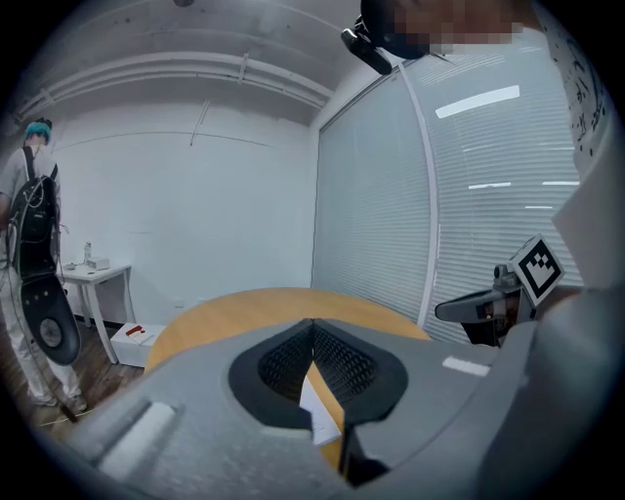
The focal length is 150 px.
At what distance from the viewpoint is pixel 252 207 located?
1502 millimetres

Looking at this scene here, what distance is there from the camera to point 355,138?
3.382 ft

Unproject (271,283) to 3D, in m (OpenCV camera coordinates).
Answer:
(-0.474, 0.403, 1.652)

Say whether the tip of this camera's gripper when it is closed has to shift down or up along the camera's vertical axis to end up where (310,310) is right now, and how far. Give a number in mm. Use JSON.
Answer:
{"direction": "down", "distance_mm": 245}

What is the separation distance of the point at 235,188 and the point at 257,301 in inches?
49.27

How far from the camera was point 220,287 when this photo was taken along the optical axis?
1378 mm

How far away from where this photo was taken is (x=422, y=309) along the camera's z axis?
587mm

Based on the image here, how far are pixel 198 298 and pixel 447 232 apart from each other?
202.6cm

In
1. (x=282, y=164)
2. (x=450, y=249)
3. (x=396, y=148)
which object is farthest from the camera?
(x=282, y=164)

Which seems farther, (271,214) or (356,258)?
(271,214)

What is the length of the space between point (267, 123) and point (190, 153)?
38.81 inches

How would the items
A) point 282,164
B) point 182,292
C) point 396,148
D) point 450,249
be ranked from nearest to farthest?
point 450,249 → point 396,148 → point 182,292 → point 282,164

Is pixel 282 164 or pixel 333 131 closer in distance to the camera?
pixel 333 131

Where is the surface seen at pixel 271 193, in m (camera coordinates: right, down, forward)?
(-0.467, -0.634, 1.598)

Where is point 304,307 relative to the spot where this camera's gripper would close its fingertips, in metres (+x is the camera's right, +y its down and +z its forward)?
(-0.052, 0.242, 0.606)

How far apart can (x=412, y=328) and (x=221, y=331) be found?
749mm

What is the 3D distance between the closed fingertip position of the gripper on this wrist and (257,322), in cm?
53.0

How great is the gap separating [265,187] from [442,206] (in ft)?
5.280

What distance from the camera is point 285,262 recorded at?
5.650 ft

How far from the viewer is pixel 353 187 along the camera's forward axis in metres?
1.070

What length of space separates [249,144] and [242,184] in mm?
517

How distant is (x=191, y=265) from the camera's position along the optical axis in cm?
123.2

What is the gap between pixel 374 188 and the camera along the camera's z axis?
89.6cm

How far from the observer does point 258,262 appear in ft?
5.135

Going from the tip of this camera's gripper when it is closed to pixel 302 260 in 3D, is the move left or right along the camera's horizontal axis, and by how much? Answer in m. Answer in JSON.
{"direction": "left", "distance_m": 0.128}

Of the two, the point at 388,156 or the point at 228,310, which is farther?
the point at 388,156

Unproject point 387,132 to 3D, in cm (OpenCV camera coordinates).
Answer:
(50.0, -78.7, 77.6)
